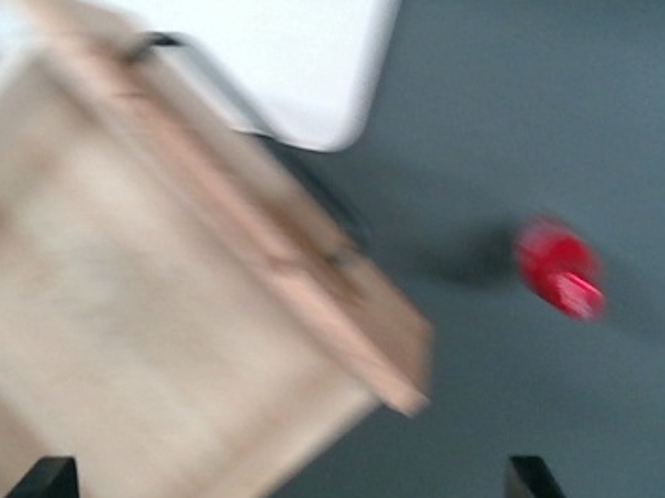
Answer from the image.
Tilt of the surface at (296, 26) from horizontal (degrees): 0
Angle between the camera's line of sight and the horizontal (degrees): 75
